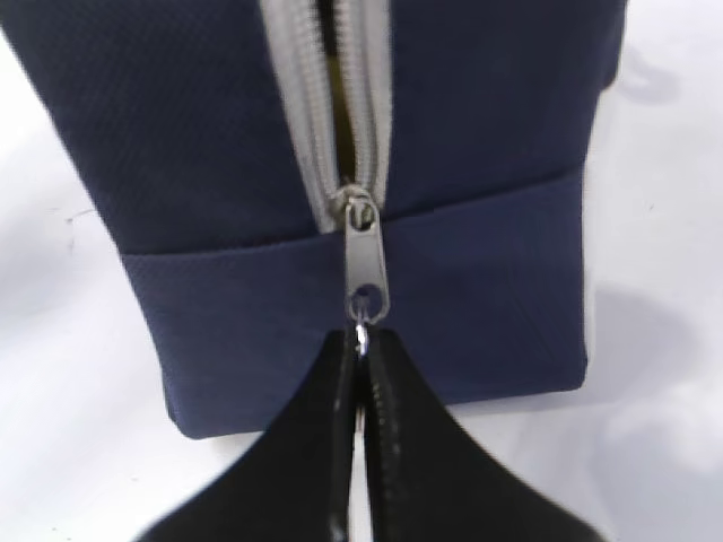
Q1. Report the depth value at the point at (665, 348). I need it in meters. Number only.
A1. 0.20

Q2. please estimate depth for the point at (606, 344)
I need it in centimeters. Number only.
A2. 21

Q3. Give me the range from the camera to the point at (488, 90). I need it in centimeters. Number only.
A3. 11

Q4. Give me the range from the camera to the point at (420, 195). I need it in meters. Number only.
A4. 0.12

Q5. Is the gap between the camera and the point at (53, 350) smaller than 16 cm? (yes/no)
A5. no

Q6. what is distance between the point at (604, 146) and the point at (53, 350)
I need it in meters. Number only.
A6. 0.27

